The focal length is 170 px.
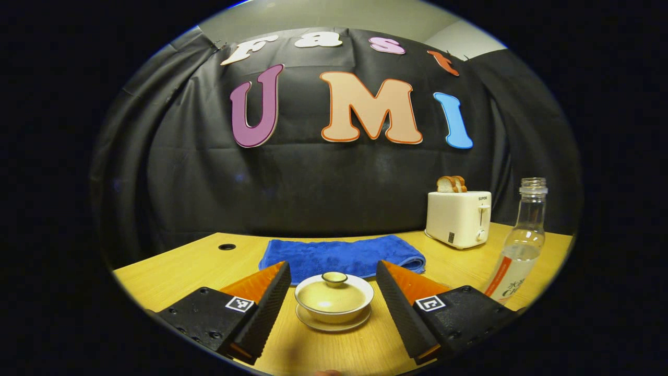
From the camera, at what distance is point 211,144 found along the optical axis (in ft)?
1.578

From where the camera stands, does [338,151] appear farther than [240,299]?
Yes

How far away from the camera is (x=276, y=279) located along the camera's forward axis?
10.6 cm

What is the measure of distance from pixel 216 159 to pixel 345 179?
471 mm

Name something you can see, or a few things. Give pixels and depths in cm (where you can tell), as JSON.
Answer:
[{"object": "pale yellow teacup", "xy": [334, 303], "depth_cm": 12.8}, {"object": "bottle", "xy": [519, 245]}, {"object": "folded blue towel", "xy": [340, 255], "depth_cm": 31.3}, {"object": "wooden table", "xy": [173, 267]}]

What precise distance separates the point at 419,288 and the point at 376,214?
1.461ft

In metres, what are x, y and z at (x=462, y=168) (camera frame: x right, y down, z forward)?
(0.507, -0.101, 0.504)

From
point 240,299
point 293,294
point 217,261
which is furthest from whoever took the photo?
point 217,261

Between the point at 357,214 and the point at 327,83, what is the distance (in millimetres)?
528

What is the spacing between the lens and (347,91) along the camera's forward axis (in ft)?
1.543

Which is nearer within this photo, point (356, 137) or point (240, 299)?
point (240, 299)

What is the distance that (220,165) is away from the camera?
0.494 metres

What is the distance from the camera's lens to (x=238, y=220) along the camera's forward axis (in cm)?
51.9

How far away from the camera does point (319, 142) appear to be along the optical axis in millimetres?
490

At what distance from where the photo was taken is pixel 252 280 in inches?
3.90

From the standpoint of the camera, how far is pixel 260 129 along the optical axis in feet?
1.464

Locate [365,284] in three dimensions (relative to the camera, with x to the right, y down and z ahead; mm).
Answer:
(37, 123, 165)

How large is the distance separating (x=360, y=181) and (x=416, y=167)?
199 mm
